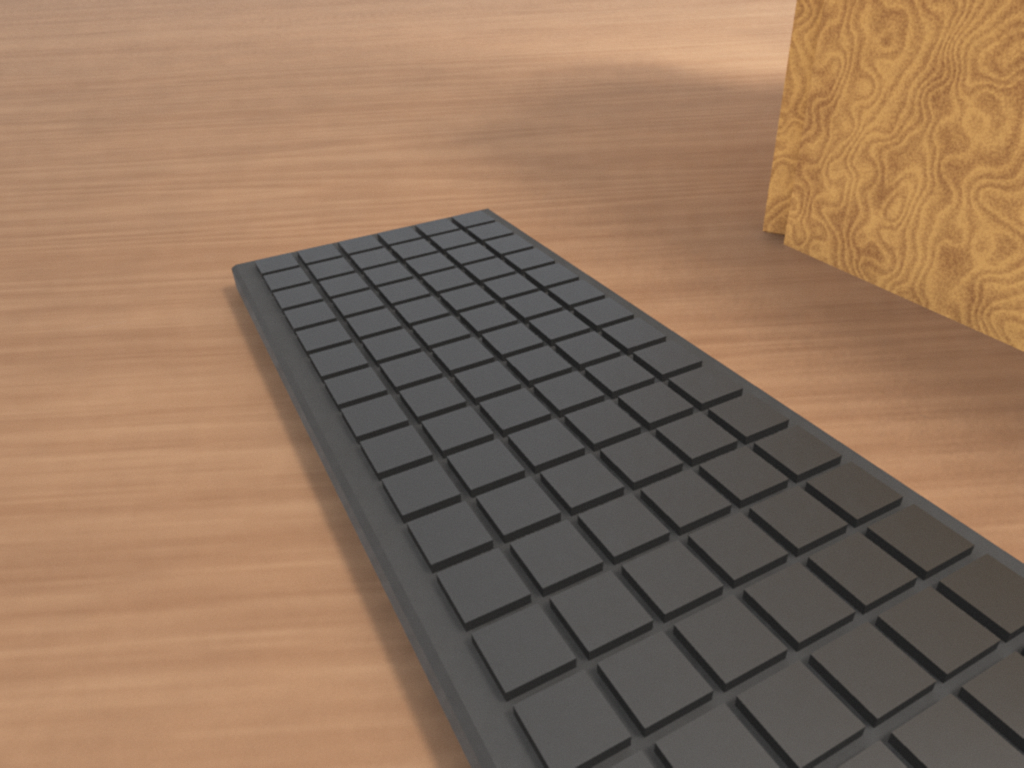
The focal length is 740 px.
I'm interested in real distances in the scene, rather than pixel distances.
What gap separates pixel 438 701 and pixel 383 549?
38 millimetres

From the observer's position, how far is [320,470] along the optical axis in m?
0.229

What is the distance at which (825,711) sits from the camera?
13.7 centimetres

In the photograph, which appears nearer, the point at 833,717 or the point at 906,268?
the point at 833,717

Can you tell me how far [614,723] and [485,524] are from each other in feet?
0.204

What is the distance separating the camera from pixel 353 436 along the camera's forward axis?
220 millimetres

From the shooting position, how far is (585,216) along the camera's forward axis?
400mm

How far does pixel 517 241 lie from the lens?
1.088 feet

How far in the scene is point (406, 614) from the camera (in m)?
0.166

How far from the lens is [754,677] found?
0.147 metres

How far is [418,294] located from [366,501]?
0.381ft

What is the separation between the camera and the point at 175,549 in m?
0.203

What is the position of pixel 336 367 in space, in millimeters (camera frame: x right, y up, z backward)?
(-59, 6, -247)

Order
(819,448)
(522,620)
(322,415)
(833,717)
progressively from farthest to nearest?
1. (322,415)
2. (819,448)
3. (522,620)
4. (833,717)

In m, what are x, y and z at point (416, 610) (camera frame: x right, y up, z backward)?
(-0.021, -0.050, -0.165)

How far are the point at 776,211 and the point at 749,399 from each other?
171 mm

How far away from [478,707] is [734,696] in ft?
0.163

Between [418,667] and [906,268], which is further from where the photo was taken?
[906,268]

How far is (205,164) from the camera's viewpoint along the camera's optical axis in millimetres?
517

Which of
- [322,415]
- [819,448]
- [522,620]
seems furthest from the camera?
[322,415]

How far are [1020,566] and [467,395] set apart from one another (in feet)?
0.493

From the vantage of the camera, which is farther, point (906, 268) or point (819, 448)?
point (906, 268)

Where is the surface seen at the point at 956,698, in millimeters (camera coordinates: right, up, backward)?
(83, -59, -138)
